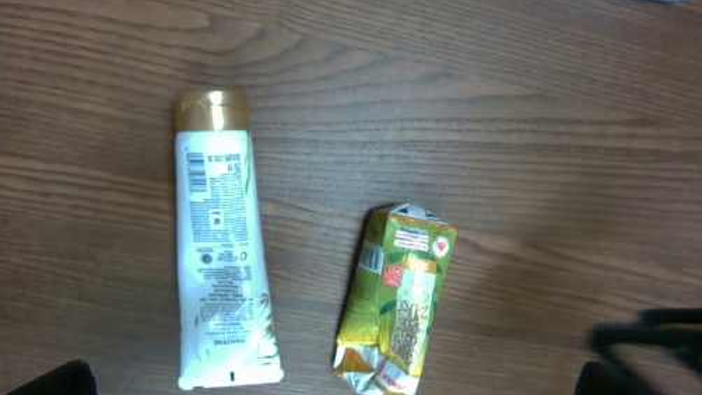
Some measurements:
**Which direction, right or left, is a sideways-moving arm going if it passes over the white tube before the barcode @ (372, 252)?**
right

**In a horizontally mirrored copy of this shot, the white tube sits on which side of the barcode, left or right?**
right

